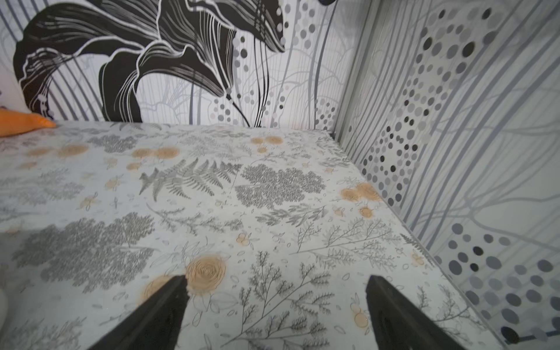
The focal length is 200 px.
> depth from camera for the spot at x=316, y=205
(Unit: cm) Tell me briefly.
From the viewpoint of this photo, the spot at x=316, y=205 is 29.2 cm away.
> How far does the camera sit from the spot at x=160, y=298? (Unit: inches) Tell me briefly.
From the lens, the spot at x=160, y=298 is about 3.0 in away.
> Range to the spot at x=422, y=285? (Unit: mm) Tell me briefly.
From where the picture was taken, the spot at x=422, y=285 is about 215 mm away.
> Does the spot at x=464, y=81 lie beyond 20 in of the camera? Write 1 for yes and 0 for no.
0
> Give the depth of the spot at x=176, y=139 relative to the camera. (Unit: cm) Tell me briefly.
The spot at x=176, y=139 is at a depth of 39.0 cm.
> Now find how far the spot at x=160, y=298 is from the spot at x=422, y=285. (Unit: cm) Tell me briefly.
Taking depth into account, the spot at x=422, y=285 and the spot at x=160, y=298 are 25.6 cm apart.
